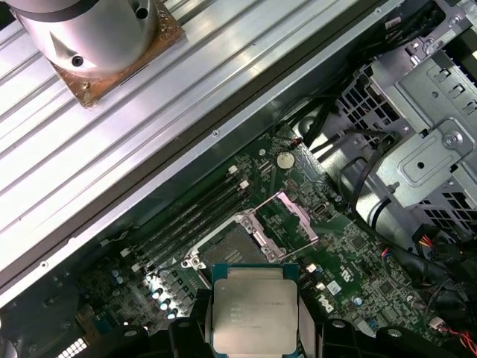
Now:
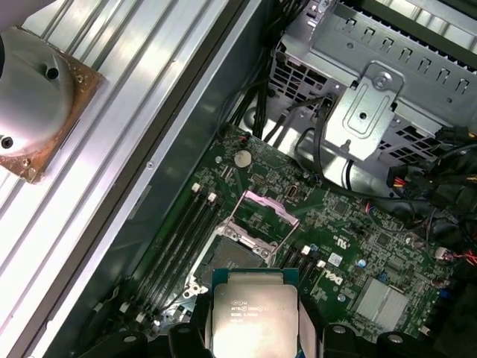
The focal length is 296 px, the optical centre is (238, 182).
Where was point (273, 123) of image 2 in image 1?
[325, 138]
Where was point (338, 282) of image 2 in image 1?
[328, 309]
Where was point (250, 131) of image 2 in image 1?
[302, 138]
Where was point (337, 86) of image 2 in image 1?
[406, 128]
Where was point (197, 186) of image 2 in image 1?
[234, 168]
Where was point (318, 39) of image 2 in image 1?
[407, 76]
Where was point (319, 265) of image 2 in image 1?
[318, 286]
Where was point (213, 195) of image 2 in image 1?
[246, 183]
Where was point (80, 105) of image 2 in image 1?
[154, 52]
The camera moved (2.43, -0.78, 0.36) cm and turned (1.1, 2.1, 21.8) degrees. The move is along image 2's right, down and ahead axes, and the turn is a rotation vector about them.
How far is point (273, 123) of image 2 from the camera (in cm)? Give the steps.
Match in image 1: (325, 138)
Lens distortion: small
Corrected for the turn = (325, 138) rotated by (-1.1, -2.1, -21.8) degrees = (292, 117)
Disparity in x = 292 − 273 = 19 px
Pixels from centre = 292 − 238 = 54 px
Depth = (focal length × move right − pixels from centre × move ahead) ÷ disparity = (296 × 2.43 − 54 × 0.36) ÷ 19 = (719.28 − 19.44) ÷ 19 = 699.84 ÷ 19 = 36.8 cm
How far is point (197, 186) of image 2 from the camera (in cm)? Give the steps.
Match in image 1: (234, 168)
Lens distortion: small
Corrected for the turn = (234, 168) rotated by (-1.1, -2.1, -21.8) degrees = (220, 178)
Disparity in x = 220 − 197 = 23 px
Pixels from centre = 220 − 238 = -18 px
Depth = (focal length × move right − pixels from centre × move ahead) ÷ disparity = (296 × 2.43 − (-18) × 0.36) ÷ 23 = (719.28 − (-6.48)) ÷ 23 = 725.76 ÷ 23 = 31.6 cm
